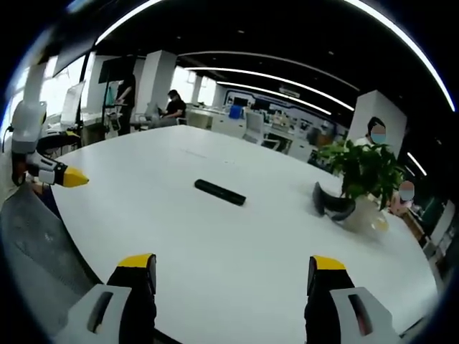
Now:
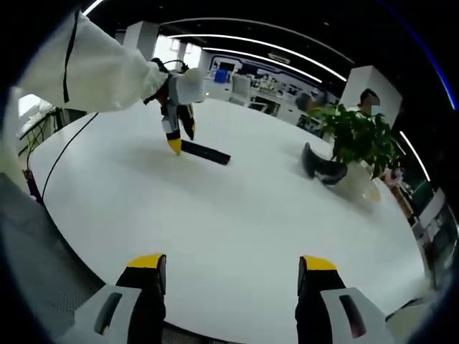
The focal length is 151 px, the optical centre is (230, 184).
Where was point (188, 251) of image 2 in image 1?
[204, 283]
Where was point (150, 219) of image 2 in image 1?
[169, 252]
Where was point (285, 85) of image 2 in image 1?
[296, 120]
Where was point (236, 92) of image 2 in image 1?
[250, 128]
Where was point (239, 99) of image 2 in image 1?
[253, 136]
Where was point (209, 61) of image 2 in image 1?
[223, 96]
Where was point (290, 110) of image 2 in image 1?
[302, 145]
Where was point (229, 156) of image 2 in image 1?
[244, 197]
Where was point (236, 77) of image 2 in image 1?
[249, 113]
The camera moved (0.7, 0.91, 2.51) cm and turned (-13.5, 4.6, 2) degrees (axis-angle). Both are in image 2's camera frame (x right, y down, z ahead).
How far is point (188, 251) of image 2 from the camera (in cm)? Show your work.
Same point in image 1: (204, 283)
Lens distortion: too large to triangulate
Estimated depth ≈ 19.0 cm
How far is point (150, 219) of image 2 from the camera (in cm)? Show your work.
Same point in image 1: (169, 252)
Lens distortion: too large to triangulate
Estimated depth ≈ 21.0 cm
